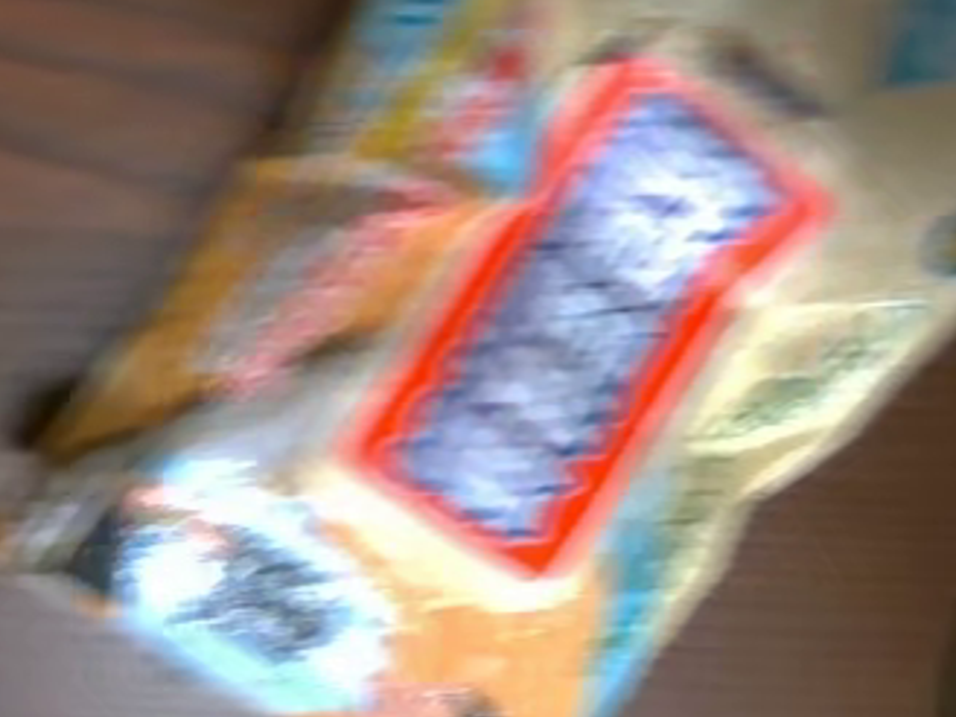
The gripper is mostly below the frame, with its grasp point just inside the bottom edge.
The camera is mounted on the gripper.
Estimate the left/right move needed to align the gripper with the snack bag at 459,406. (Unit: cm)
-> right by 0.4 centimeters
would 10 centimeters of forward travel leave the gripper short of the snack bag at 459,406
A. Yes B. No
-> B
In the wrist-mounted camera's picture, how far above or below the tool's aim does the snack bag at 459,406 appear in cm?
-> up by 0.3 centimeters
